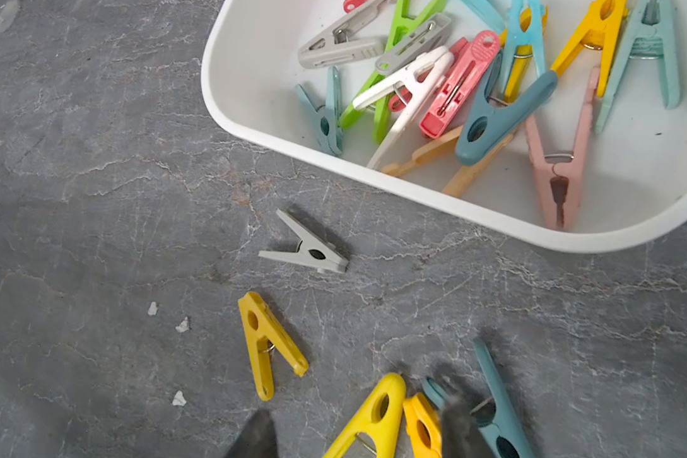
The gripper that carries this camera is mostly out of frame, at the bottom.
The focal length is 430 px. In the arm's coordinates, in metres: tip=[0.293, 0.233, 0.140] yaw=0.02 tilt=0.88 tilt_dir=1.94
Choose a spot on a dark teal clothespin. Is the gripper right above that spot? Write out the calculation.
Dark teal clothespin: pixel (504, 429)
Spot straight below the gripper: (451, 398)
Gap right in the image ≈ 0.023 m
Gap up in the image ≈ -0.010 m
Image right, in the arm's axes = (cos(yaw), sin(yaw)) = (cos(0.02), sin(0.02)) = (1.000, 0.020)
Image up, in the arm's axes = (-sin(yaw), cos(yaw)) = (-0.020, 1.000)
Move = gap right × image right + gap up × image up = 0.023 × (1.000, 0.020) + (-0.010) × (-0.020, 1.000) = (0.023, -0.010) m
New position = tip + move = (0.293, 0.233) + (0.023, -0.010) = (0.316, 0.223) m
Length of the move = √(0.023² + (-0.010)²) = 0.025 m
Lined up (within 0.02 m)? 0.025 ≥ 0.02, so no
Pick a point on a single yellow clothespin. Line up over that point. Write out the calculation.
Single yellow clothespin: pixel (269, 345)
Spot straight below the gripper: (451, 398)
Gap right in the image ≈ -0.105 m
Gap up in the image ≈ 0.023 m
Image right, in the arm's axes = (cos(yaw), sin(yaw)) = (cos(0.02), sin(0.02)) = (1.000, 0.020)
Image up, in the arm's axes = (-sin(yaw), cos(yaw)) = (-0.020, 1.000)
Move = gap right × image right + gap up × image up = -0.105 × (1.000, 0.020) + 0.023 × (-0.020, 1.000) = (-0.105, 0.021) m
New position = tip + move = (0.293, 0.233) + (-0.105, 0.021) = (0.188, 0.254) m
Length of the move = √((-0.105)² + 0.021²) = 0.107 m
Lined up already (within 0.02 m)? 0.107 ≥ 0.02, so no
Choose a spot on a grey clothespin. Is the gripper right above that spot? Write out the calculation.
Grey clothespin: pixel (309, 253)
Spot straight below the gripper: (451, 398)
Gap right in the image ≈ -0.075 m
Gap up in the image ≈ 0.070 m
Image right, in the arm's axes = (cos(yaw), sin(yaw)) = (cos(0.02), sin(0.02)) = (1.000, 0.020)
Image up, in the arm's axes = (-sin(yaw), cos(yaw)) = (-0.020, 1.000)
Move = gap right × image right + gap up × image up = -0.075 × (1.000, 0.020) + 0.070 × (-0.020, 1.000) = (-0.076, 0.069) m
New position = tip + move = (0.293, 0.233) + (-0.076, 0.069) = (0.217, 0.302) m
Length of the move = √((-0.076)² + 0.069²) = 0.103 m
Lined up (within 0.02 m)? 0.103 ≥ 0.02, so no
